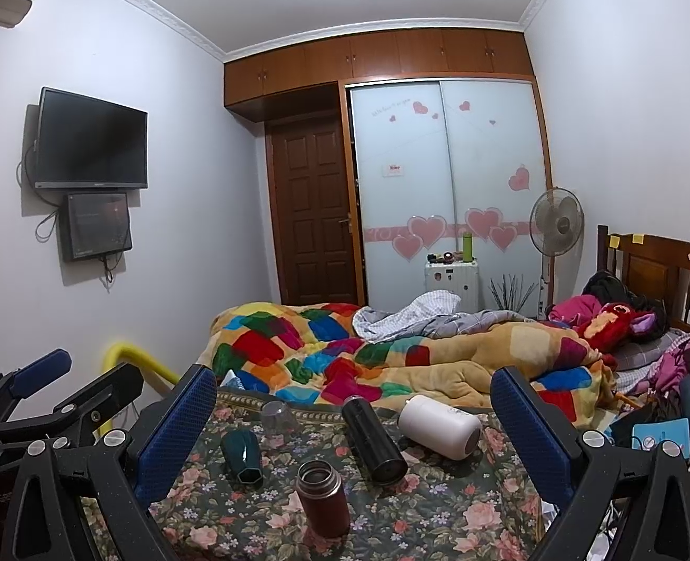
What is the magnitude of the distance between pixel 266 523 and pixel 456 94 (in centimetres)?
259.5

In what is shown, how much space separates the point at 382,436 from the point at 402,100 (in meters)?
2.329

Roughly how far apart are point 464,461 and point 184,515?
475mm

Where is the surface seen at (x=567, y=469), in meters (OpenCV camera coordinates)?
(0.064, 0.055, 0.065)

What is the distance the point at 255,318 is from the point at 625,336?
136.7 cm

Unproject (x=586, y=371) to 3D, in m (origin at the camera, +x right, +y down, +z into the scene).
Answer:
(0.674, 0.257, 0.703)

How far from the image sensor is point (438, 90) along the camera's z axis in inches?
81.49

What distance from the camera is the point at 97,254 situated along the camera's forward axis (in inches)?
44.52

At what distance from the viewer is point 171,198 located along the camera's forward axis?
176.4 cm

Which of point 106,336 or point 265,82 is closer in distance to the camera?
point 106,336

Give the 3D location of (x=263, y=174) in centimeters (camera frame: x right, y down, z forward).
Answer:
(-80.4, -104.6, 303.8)

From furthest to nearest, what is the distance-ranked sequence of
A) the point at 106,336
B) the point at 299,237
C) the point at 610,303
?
the point at 299,237 > the point at 106,336 > the point at 610,303

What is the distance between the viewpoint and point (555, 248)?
65.98 inches

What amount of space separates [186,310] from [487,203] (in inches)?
86.31

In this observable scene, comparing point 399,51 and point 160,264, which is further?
point 399,51

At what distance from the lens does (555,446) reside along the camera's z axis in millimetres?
74

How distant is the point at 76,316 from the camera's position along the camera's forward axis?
1.041 m

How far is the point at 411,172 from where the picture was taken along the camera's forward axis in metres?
2.249

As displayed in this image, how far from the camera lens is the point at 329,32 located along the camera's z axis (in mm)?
2037

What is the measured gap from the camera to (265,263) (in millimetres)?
3164

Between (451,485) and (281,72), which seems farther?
(281,72)

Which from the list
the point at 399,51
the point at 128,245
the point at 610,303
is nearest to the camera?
the point at 610,303

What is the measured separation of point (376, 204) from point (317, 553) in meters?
2.246
